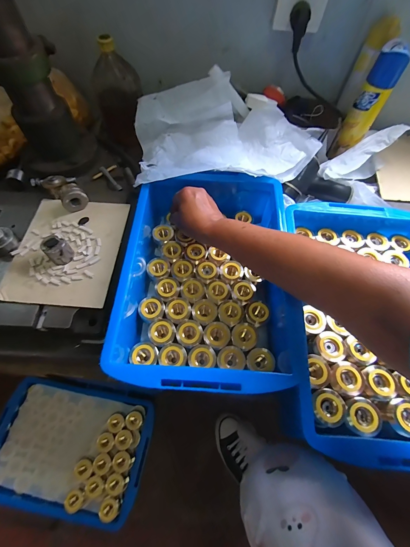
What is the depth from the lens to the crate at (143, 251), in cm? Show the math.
Opposite edges: (200, 172), (200, 392)
Real span across the line of sight ≈ 35.3 cm
Span in the image = 392 - 172 = 220 px
Focal length ≈ 250 px
Distance = focal length × real span / span in the image = 250 × 35.3 / 220 = 40.1 cm
